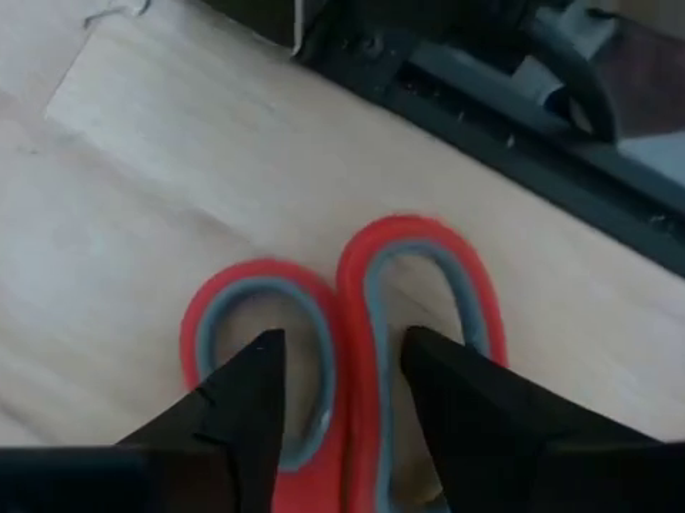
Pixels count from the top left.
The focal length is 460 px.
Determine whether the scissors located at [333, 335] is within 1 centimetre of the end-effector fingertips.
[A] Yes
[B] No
[B]

